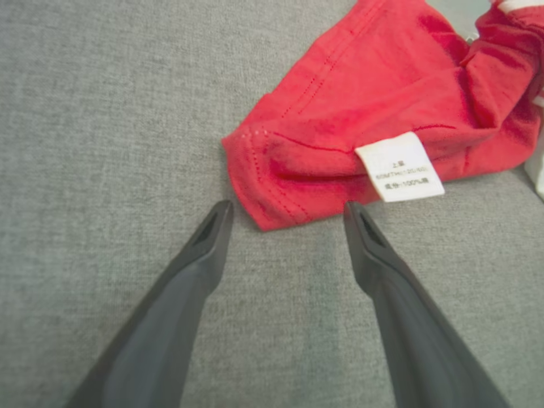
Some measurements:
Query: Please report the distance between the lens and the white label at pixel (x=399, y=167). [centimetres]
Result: 10.3 centimetres or so.
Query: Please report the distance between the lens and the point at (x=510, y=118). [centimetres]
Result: 15.0 centimetres or so.
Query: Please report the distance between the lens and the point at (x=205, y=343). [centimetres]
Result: 8.9 centimetres or so.
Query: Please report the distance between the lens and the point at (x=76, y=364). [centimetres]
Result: 7.7 centimetres or so.
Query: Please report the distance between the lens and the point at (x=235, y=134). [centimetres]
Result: 10.2 centimetres or so.
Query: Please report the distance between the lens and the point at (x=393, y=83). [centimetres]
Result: 16.2 centimetres or so.
